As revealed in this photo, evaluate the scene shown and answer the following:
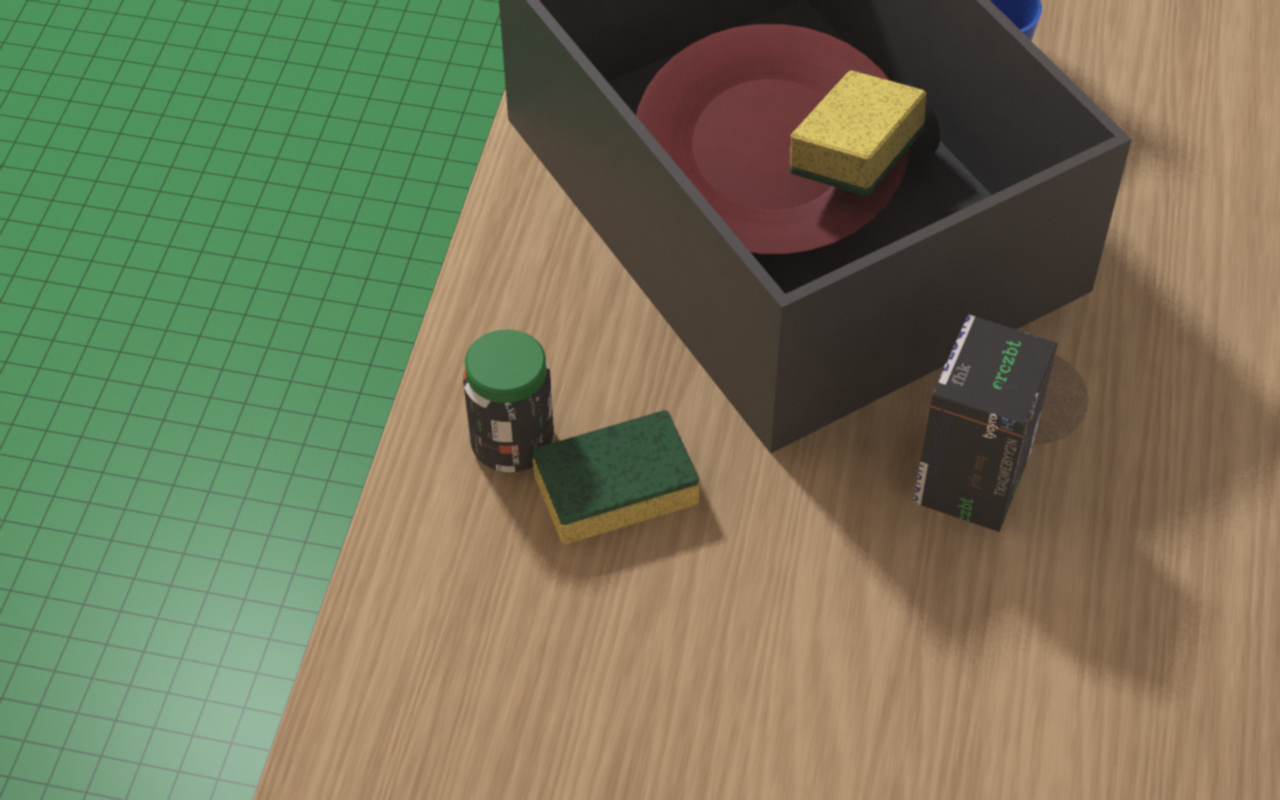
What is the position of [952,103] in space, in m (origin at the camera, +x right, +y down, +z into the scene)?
(0.251, -0.238, 1.701)

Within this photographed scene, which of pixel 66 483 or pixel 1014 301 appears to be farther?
pixel 66 483

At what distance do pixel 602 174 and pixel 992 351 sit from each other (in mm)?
349

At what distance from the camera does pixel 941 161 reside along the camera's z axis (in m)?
1.731

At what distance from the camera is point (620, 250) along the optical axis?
1.659m

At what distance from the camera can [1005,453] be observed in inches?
56.85

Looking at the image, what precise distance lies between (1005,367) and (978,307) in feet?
0.451

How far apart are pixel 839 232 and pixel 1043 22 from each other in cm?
36.4

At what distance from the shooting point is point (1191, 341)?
1621 mm

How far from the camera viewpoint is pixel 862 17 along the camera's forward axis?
5.813 ft

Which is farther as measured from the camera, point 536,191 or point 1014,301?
point 536,191

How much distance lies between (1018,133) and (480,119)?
143.3cm

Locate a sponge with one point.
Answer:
(857, 133)

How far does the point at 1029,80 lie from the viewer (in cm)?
158.6

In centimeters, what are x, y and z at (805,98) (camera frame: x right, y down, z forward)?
(13.1, -23.8, 167.2)

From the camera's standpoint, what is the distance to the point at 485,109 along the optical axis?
2.968 meters

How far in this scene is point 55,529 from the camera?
100.31 inches

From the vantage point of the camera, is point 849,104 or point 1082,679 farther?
point 849,104
